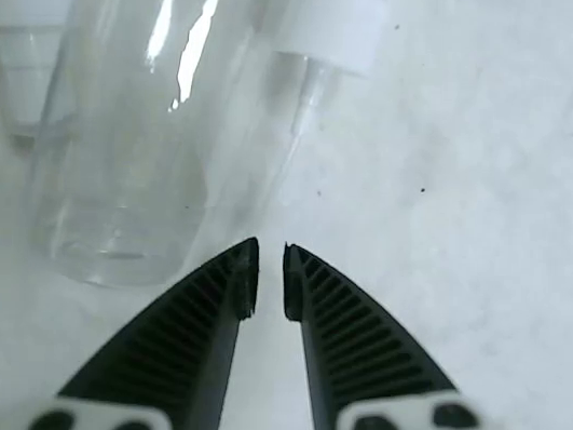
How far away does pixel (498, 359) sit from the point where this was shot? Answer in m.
0.166 metres
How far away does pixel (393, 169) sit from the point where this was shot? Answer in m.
0.149 metres
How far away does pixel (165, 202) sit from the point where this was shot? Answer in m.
0.153 metres
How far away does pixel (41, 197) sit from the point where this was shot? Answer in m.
0.152 metres
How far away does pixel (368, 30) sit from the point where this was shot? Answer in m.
0.131 metres
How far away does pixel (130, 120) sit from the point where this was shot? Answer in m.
0.146 metres
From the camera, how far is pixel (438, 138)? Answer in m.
0.146 metres
